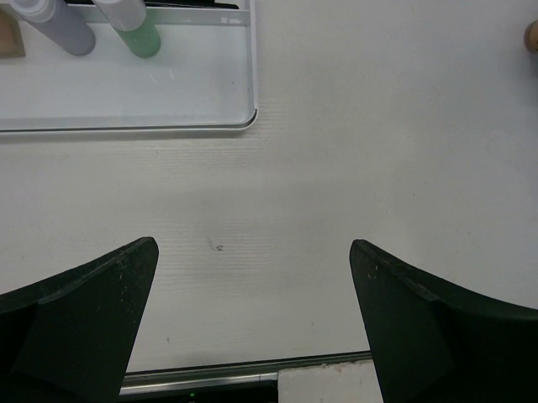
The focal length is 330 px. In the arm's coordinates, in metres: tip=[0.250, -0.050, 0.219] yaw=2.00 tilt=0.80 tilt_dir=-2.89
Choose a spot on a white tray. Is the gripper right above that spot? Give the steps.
White tray: at (168, 126)
Spot straight below the gripper: (225, 204)
Error right in the image ≈ -0.056 m
Error up in the image ≈ 0.079 m
Image right, in the arm's axes = (cos(yaw), sin(yaw)) = (cos(2.00), sin(2.00)) = (-0.416, 0.909)
Image up, in the arm's axes = (-sin(yaw), cos(yaw)) = (-0.909, -0.416)
Move = error right × image right + error up × image up = -0.056 × (-0.416, 0.909) + 0.079 × (-0.909, -0.416) = (-0.049, -0.084) m
New position = tip + move = (0.250, -0.050) + (-0.049, -0.084) = (0.201, -0.134) m
Distance to move = √((-0.049)² + (-0.084)²) = 0.097 m
Lined up (within 0.02 m)? 0.097 ≥ 0.02, so no
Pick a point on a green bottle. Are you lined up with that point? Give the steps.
Green bottle: at (136, 32)
Spot straight below the gripper: (225, 204)
Error right in the image ≈ -0.072 m
Error up in the image ≈ 0.142 m
Image right, in the arm's axes = (cos(yaw), sin(yaw)) = (cos(2.00), sin(2.00)) = (-0.416, 0.909)
Image up, in the arm's axes = (-sin(yaw), cos(yaw)) = (-0.909, -0.416)
Move = error right × image right + error up × image up = -0.072 × (-0.416, 0.909) + 0.142 × (-0.909, -0.416) = (-0.099, -0.125) m
New position = tip + move = (0.250, -0.050) + (-0.099, -0.125) = (0.151, -0.175) m
Distance to move = √((-0.099)² + (-0.125)²) = 0.159 m
Lined up (within 0.02 m)? 0.159 ≥ 0.02, so no
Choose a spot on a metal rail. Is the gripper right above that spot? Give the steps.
Metal rail: at (210, 378)
Spot straight below the gripper: (225, 204)
Error right in the image ≈ -0.018 m
Error up in the image ≈ -0.202 m
Image right, in the arm's axes = (cos(yaw), sin(yaw)) = (cos(2.00), sin(2.00)) = (-0.416, 0.909)
Image up, in the arm's axes = (-sin(yaw), cos(yaw)) = (-0.909, -0.416)
Move = error right × image right + error up × image up = -0.018 × (-0.416, 0.909) + (-0.202) × (-0.909, -0.416) = (0.191, 0.068) m
New position = tip + move = (0.250, -0.050) + (0.191, 0.068) = (0.441, 0.018) m
Distance to move = √(0.191² + 0.068²) = 0.203 m
Lined up (within 0.02 m)? 0.203 ≥ 0.02, so no
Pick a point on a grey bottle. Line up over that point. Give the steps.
Grey bottle: at (60, 25)
Spot straight below the gripper: (225, 204)
Error right in the image ≈ -0.130 m
Error up in the image ≈ 0.145 m
Image right, in the arm's axes = (cos(yaw), sin(yaw)) = (cos(2.00), sin(2.00)) = (-0.416, 0.909)
Image up, in the arm's axes = (-sin(yaw), cos(yaw)) = (-0.909, -0.416)
Move = error right × image right + error up × image up = -0.130 × (-0.416, 0.909) + 0.145 × (-0.909, -0.416) = (-0.078, -0.178) m
New position = tip + move = (0.250, -0.050) + (-0.078, -0.178) = (0.172, -0.228) m
Distance to move = √((-0.078)² + (-0.178)²) = 0.194 m
Lined up before the move (within 0.02 m)? 0.194 ≥ 0.02, so no
